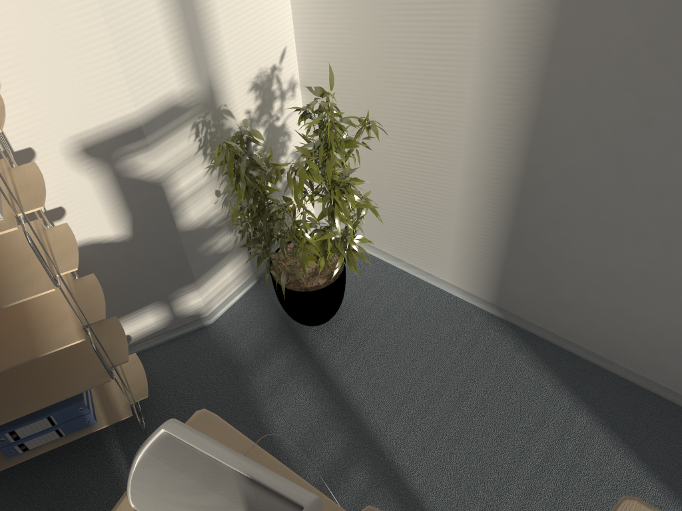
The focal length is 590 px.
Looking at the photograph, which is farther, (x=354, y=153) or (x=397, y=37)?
(x=354, y=153)

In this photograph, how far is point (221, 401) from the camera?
2.45m

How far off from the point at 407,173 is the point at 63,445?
1.78 meters

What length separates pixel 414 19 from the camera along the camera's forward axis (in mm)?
2030

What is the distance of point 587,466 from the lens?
218 centimetres

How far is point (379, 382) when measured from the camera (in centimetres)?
247

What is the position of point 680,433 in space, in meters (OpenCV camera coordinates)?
(1.29, 0.68, 2.25)

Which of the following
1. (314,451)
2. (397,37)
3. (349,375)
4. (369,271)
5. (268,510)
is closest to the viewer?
(268,510)

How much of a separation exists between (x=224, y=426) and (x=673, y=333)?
1.65 metres

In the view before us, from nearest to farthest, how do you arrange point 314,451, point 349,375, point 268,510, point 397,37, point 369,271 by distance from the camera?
point 268,510 < point 397,37 < point 314,451 < point 349,375 < point 369,271

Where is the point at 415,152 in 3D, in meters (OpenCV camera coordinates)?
(0.31, -0.42, 2.41)

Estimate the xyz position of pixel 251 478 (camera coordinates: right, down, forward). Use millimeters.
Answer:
(-198, 495, 1308)

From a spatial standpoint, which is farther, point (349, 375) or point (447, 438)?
point (349, 375)

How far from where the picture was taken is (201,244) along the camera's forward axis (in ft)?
8.18

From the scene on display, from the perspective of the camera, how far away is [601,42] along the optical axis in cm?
169

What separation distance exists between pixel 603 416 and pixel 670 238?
78cm

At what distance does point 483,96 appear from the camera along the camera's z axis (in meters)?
2.05

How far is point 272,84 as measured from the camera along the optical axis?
2.44m

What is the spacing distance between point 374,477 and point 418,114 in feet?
4.54

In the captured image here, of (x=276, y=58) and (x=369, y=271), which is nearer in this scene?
(x=276, y=58)

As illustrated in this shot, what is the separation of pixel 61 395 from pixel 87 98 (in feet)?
3.35

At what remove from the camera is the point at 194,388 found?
2498 millimetres

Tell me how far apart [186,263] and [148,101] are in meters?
0.74
